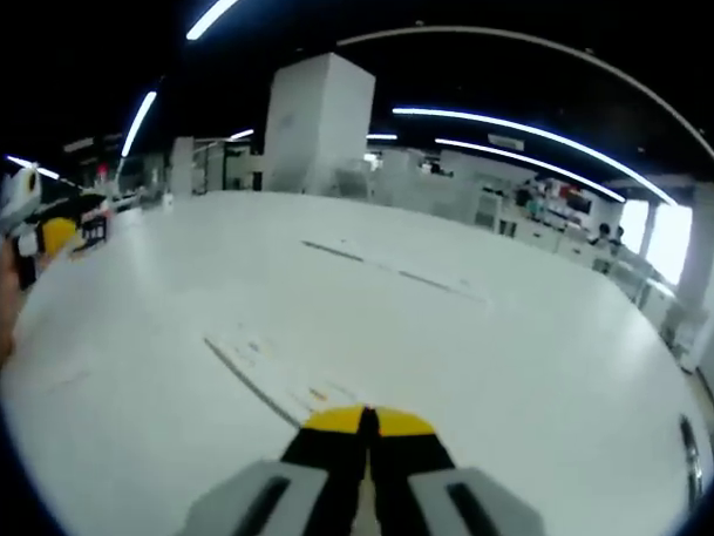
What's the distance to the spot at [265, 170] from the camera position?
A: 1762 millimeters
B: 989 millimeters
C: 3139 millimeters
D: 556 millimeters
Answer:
C
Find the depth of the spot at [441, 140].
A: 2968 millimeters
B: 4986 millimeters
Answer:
B
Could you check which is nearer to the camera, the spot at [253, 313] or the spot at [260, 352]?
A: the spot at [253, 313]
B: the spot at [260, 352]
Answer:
B
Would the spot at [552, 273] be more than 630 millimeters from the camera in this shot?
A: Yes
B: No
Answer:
B
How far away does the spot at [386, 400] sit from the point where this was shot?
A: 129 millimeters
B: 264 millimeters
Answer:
A
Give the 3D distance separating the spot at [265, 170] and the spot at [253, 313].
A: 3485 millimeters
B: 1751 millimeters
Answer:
A
